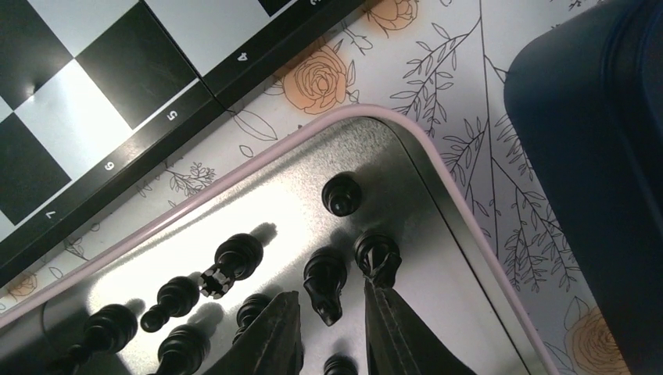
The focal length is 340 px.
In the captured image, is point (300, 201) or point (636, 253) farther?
point (300, 201)

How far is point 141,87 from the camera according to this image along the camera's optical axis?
4.71 inches

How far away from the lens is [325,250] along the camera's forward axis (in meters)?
0.14

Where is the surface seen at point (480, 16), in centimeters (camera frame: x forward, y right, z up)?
(12.7, 5.6, 6.6)

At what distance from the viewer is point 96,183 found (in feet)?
0.41

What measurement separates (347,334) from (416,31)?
12.9 centimetres

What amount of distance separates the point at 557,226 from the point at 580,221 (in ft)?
0.06

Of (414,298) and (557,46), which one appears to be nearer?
(557,46)

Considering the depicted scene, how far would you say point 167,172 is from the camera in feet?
0.46

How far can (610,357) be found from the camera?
0.488 ft

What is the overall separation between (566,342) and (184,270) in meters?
0.17

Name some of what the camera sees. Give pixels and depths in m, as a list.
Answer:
- black knight (324, 282): 0.124 m

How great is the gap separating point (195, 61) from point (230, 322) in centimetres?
10.8

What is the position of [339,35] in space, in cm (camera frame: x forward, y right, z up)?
(13.0, 0.3, 6.0)

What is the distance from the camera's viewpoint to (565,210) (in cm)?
12.9

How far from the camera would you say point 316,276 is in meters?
0.13

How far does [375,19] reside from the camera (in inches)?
5.04

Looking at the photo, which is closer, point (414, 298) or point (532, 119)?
point (532, 119)
